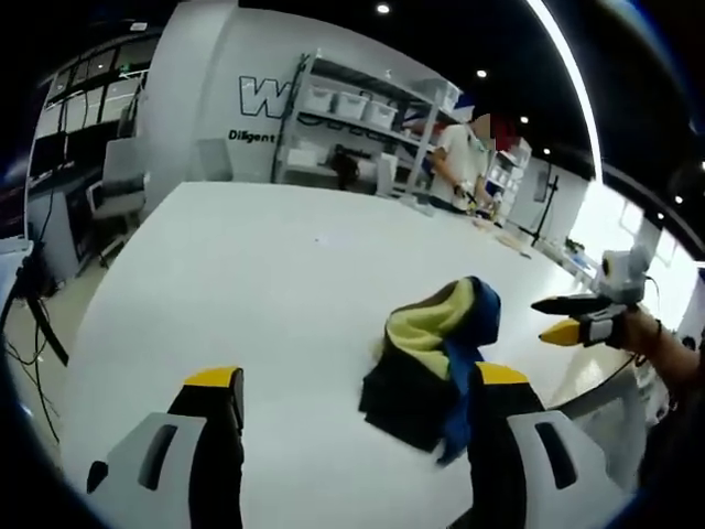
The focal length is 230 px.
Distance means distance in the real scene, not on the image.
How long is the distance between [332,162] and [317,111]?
761 millimetres

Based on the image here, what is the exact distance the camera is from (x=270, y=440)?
0.166 meters

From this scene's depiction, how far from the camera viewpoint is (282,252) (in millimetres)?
481

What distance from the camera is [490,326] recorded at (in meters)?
0.274

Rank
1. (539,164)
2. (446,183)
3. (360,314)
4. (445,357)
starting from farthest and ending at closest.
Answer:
(539,164)
(446,183)
(360,314)
(445,357)

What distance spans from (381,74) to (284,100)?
3.579ft

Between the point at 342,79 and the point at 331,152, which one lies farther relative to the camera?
the point at 331,152

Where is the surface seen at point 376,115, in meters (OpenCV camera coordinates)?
(0.186, -1.487, 1.987)

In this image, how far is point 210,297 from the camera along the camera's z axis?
307 mm

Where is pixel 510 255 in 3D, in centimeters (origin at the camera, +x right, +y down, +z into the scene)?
(80.4, -5.0, 104.0)

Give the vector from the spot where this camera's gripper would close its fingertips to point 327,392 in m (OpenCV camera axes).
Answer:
(-0.031, 0.095, 0.112)

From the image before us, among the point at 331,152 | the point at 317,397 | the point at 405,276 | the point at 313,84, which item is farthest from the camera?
the point at 331,152

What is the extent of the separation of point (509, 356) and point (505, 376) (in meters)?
0.365

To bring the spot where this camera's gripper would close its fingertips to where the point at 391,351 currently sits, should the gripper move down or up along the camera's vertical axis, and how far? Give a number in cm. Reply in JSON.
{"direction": "down", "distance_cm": 5.2}

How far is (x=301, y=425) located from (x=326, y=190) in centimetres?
106.7

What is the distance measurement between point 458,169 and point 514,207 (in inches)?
154.19

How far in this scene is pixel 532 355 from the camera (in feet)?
1.194

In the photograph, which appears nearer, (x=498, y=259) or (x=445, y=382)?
(x=445, y=382)

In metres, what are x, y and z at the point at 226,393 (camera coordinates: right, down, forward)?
(-0.053, 0.052, 0.073)

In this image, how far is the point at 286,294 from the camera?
36.7 centimetres

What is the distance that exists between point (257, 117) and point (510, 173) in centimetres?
452.9

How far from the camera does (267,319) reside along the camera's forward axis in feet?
1.015

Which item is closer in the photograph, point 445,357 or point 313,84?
point 445,357

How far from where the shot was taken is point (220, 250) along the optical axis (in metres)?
0.420

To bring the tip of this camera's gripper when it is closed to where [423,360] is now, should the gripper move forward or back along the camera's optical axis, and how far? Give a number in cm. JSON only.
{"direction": "forward", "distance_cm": 11.8}

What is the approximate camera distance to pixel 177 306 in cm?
26.5

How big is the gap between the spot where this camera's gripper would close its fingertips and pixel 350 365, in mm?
174
